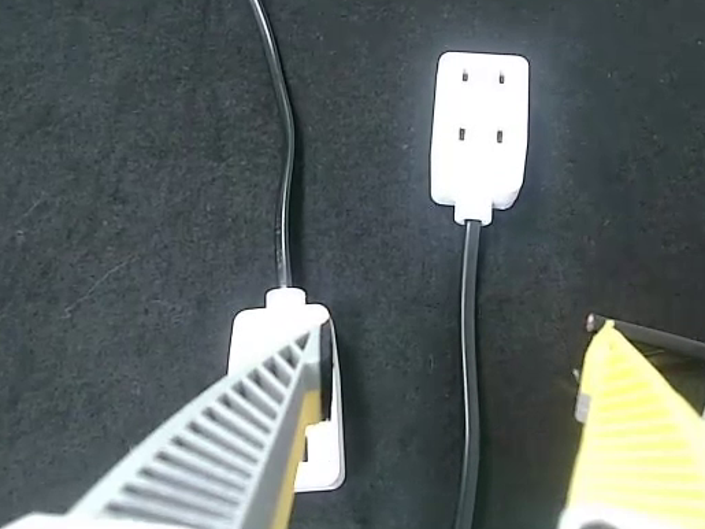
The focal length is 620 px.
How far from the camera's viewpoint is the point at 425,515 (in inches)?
6.84

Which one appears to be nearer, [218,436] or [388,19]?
[218,436]

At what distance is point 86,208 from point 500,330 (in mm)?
138

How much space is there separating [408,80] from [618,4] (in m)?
0.09

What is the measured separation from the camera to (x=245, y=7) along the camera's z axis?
0.23 meters

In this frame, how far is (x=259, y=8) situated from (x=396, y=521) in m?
0.18

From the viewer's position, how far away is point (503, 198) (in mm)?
193

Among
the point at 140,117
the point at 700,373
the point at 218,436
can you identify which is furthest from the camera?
the point at 140,117

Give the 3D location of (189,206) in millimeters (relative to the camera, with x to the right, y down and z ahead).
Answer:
(-53, -19, 204)

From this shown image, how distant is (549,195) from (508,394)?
0.217 ft

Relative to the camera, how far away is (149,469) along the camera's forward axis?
8.9cm

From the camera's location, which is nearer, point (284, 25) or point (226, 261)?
point (226, 261)

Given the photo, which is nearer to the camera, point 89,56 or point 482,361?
point 482,361

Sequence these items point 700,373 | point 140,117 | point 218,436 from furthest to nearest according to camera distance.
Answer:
point 140,117
point 700,373
point 218,436

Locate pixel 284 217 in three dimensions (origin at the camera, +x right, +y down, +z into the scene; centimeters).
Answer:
(-2.2, -1.5, 19.9)

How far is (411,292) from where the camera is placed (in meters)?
0.19

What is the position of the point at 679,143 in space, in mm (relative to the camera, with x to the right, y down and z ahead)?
(110, -41, 208)

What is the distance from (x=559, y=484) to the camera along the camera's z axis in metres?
0.18

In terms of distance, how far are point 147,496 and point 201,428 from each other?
1.4 cm

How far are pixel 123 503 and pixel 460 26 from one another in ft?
0.65

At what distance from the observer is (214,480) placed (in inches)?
3.49

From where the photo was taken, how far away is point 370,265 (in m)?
0.20

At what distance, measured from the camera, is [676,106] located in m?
0.21
